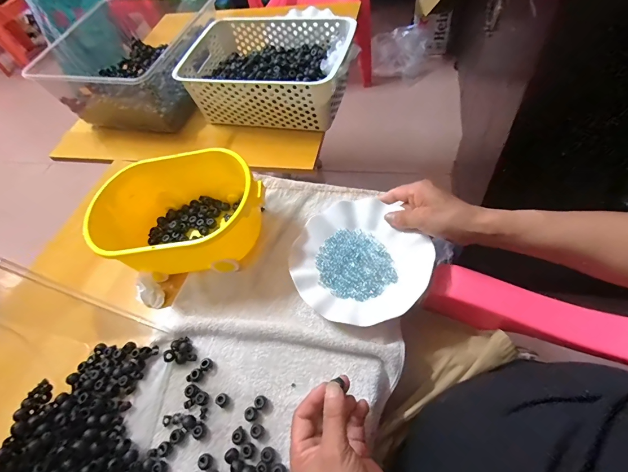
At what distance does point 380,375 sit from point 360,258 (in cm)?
15.1

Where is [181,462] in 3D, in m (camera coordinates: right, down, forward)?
(-0.149, 0.257, 0.380)

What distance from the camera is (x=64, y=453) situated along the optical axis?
371 mm

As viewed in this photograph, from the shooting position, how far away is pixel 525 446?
302 mm

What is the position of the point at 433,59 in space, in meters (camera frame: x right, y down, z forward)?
(0.498, -0.739, 1.401)

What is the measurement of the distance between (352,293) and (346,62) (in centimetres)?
40.7

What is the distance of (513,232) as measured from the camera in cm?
40.1

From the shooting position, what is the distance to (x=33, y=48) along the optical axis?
209.7 cm

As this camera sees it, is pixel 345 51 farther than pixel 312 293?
Yes

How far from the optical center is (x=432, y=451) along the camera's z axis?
34.5cm

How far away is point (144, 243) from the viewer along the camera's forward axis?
0.54m

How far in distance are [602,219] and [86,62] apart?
1.59 m

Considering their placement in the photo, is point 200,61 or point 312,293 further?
point 200,61

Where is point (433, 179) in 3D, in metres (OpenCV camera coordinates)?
(0.590, -0.277, 1.655)

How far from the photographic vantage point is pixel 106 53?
1.25 metres

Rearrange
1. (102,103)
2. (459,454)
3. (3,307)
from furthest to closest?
(102,103) > (3,307) > (459,454)

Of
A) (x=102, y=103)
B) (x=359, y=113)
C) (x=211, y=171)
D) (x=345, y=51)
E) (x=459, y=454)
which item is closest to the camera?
(x=459, y=454)

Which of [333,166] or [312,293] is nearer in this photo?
[312,293]

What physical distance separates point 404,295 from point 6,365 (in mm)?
484

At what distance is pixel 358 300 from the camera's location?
0.43 m

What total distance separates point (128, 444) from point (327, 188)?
0.43 metres

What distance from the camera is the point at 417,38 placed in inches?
54.52

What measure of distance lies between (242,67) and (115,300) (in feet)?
1.53
